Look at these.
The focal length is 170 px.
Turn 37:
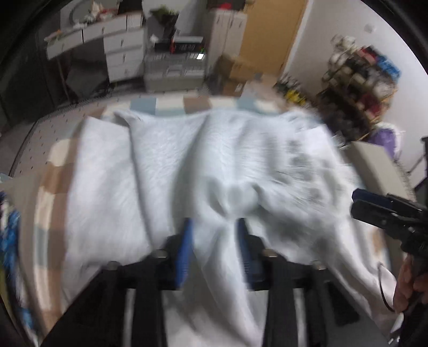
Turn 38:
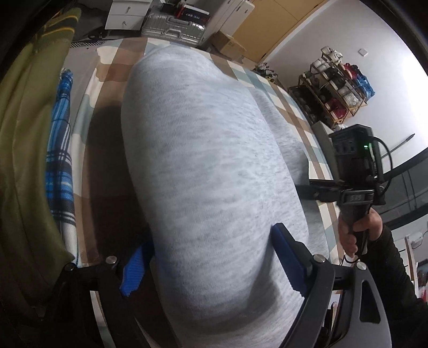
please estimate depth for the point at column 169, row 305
approx. 0.086 m
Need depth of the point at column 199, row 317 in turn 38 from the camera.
approx. 0.078 m
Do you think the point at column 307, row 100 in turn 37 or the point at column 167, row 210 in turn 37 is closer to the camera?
the point at column 167, row 210 in turn 37
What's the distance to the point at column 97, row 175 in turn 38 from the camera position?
approx. 0.127 m
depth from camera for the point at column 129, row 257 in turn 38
approx. 0.075 m
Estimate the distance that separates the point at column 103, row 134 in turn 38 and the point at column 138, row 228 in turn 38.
approx. 0.107 m
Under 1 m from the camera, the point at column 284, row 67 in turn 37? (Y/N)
N
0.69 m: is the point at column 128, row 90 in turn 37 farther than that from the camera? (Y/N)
Y
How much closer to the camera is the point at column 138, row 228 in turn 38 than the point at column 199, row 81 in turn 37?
0.965 m
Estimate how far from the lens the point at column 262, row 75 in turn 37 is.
approx. 1.665 m
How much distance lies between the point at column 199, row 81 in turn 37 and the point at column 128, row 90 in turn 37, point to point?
approx. 0.593 m
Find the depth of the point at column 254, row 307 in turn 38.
approx. 0.087 m
